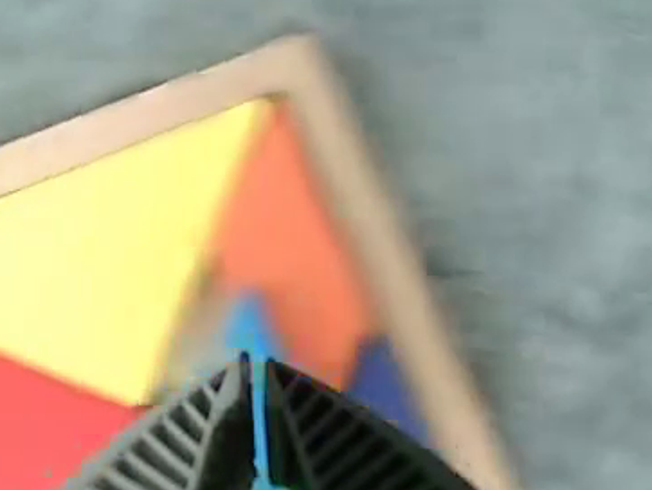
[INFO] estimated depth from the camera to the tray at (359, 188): 15.2cm.
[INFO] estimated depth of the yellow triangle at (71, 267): 15.1cm.
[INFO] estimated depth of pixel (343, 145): 15.2cm.
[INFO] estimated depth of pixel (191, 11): 15.3cm.
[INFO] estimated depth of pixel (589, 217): 15.3cm.
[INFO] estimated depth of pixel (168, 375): 15.2cm.
